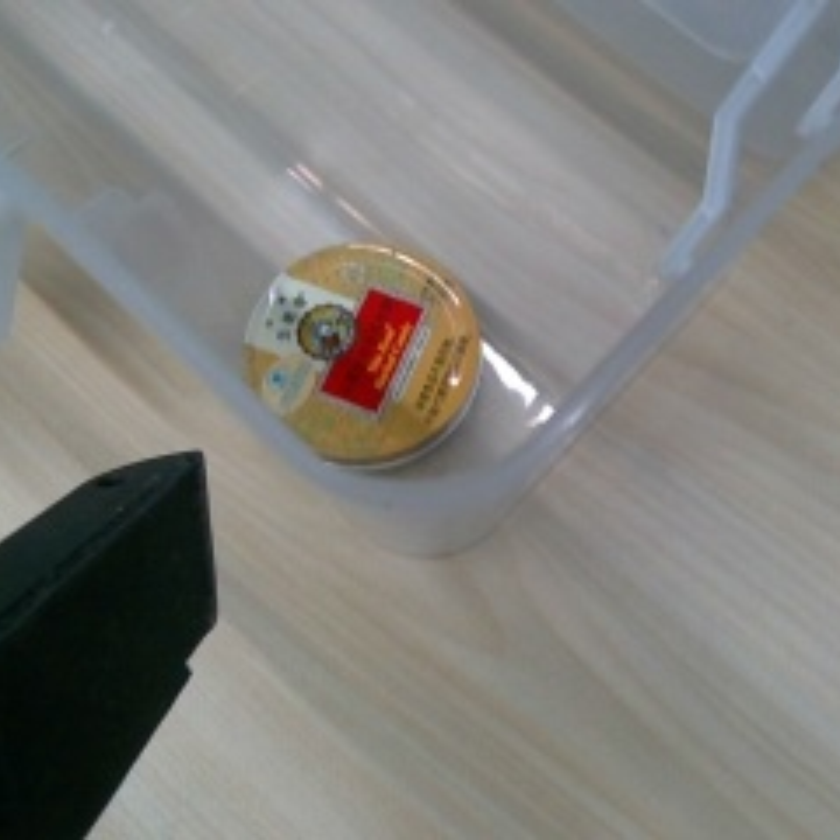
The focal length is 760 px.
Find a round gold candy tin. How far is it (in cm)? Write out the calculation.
Location: (365, 330)
Edge pixels: (290, 271), (451, 431)
Size in the image = sqrt((451 - 290)**2 + (431 - 271)**2) = 227 px
Real size ~ 7.3 cm
Distance from the camera = focal length * real size / size in the image = 760 * 7.3 / 227 = 24.4 cm
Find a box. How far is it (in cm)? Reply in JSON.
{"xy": [565, 145], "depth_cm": 28.4}
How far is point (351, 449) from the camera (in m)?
0.229
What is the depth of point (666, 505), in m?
0.245
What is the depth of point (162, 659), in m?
0.081
